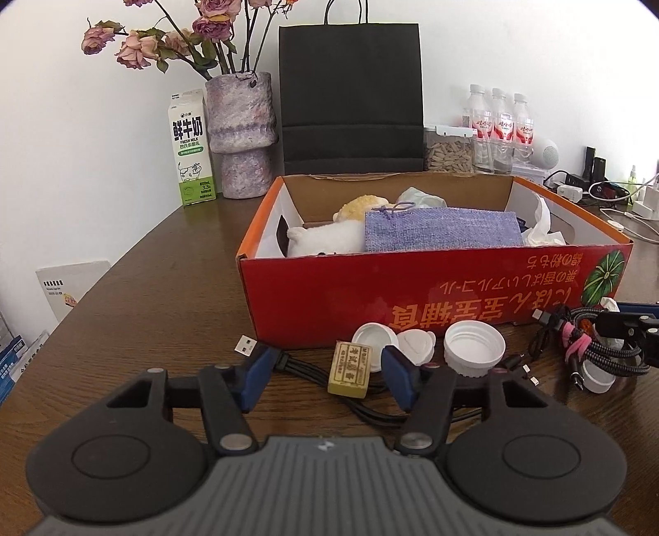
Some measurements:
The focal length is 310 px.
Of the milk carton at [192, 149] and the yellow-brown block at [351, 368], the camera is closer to the yellow-brown block.
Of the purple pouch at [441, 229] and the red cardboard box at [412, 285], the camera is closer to the red cardboard box.
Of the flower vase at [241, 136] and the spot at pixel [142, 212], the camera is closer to the flower vase at [241, 136].
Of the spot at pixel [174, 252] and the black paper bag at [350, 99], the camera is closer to the spot at pixel [174, 252].
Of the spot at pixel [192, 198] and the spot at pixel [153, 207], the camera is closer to the spot at pixel [192, 198].
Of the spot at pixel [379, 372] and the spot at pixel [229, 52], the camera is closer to the spot at pixel [379, 372].
